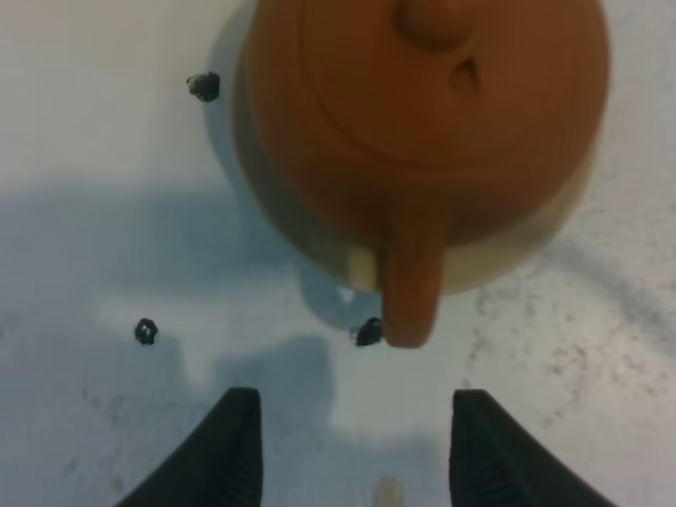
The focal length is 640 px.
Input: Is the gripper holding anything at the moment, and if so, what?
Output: No, it isn't holding anything
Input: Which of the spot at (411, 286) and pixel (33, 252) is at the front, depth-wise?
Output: the spot at (411, 286)
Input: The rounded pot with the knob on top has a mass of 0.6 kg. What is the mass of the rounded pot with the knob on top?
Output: 0.6 kg
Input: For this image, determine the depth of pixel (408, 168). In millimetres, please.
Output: 139 mm
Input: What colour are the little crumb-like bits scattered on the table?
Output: Black
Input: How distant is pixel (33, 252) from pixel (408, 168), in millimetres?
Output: 124 mm
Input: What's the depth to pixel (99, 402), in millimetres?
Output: 193 mm
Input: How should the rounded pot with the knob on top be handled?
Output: Gently, keeping it upright so the lid stays on
